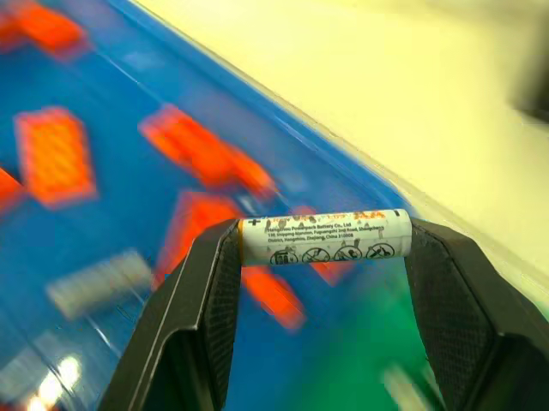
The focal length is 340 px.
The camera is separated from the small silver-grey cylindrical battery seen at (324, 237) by 0.09 m.
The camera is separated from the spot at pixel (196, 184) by 0.21 m.
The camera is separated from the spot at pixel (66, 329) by 0.17 m.
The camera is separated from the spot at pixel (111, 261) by 0.18 m.
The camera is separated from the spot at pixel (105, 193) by 0.20 m.
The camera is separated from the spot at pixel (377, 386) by 0.16 m.
